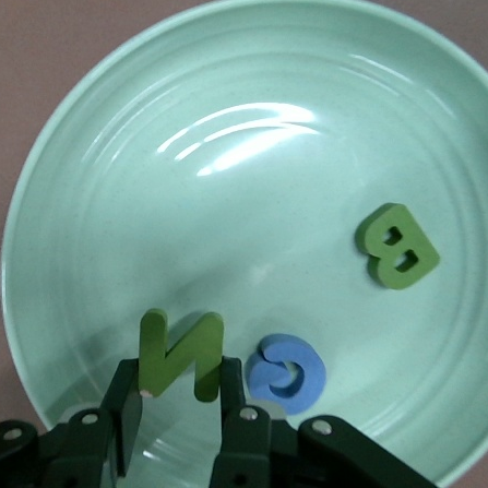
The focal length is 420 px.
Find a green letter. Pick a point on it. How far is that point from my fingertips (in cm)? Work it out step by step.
Where the fingertips would meet: at (178, 381), depth ≈ 16.4 cm
Green letter: at (200, 345), depth ≈ 15.2 cm
Ahead = object depth − fingertip depth = 15.2 − 16.4 = -1.2 cm
Right of the fingertips ≈ 0.9 cm
Down from the fingertips ≈ -1.7 cm
Distance = √(ahead² + right² + down²) = √((-1.2)² + 0.9² + (-1.7)²) = 2.3 cm
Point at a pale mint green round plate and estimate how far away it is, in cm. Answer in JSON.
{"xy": [205, 176], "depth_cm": 16.2}
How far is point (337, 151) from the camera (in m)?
0.162
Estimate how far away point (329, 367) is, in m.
0.173
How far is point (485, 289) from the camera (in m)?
0.162
